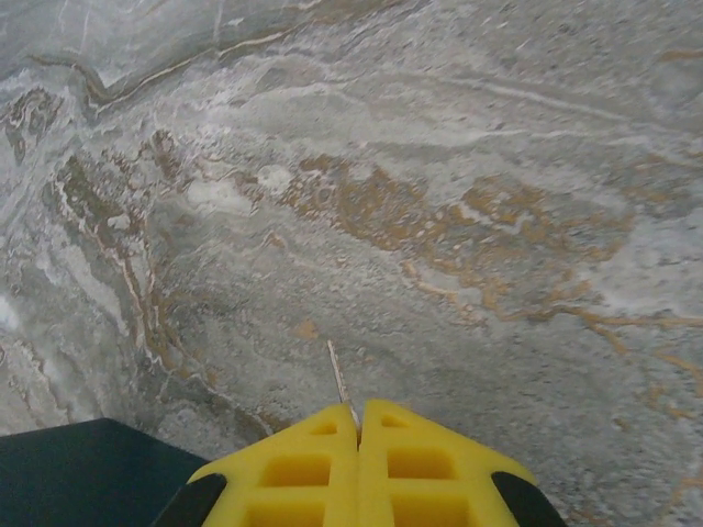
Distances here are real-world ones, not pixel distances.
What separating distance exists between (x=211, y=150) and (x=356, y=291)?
0.101 meters

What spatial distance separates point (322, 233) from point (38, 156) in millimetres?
204

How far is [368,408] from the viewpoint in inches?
3.45

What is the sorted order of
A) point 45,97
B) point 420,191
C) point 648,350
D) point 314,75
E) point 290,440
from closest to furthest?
point 290,440
point 648,350
point 420,191
point 314,75
point 45,97

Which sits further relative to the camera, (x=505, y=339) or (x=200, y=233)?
(x=200, y=233)

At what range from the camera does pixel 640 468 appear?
116 mm

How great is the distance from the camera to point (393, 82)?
0.166 m

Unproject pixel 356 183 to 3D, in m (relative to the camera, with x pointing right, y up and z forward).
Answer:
(0.001, 0.031, 0.166)

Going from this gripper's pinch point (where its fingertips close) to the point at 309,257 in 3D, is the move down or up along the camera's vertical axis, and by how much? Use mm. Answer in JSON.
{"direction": "up", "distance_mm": 38}

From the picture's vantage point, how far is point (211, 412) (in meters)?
0.175

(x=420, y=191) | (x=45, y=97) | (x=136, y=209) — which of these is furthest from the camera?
(x=45, y=97)

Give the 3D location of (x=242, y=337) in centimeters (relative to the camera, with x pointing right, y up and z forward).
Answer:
(-4.5, -3.0, 17.5)

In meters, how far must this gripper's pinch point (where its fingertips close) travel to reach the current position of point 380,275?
0.070

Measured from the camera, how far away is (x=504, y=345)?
135mm

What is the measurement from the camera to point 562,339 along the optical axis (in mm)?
129

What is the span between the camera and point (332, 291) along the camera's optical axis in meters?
0.162

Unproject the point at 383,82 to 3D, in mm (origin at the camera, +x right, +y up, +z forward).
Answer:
(12, 71, 168)

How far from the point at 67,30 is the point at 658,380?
0.351 meters

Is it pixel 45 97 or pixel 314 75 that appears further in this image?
pixel 45 97

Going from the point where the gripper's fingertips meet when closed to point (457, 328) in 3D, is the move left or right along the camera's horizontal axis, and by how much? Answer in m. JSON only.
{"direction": "right", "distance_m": 0.033}

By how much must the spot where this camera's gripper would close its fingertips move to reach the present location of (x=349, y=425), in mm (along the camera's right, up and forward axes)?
(-2, 5, -13)

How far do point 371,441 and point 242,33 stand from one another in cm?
20.0

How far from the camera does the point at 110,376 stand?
0.202 meters

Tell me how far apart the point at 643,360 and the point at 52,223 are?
0.282 m

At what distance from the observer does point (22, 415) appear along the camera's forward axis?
0.222 m

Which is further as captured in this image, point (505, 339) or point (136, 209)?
point (136, 209)

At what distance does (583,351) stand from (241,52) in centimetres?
19.1
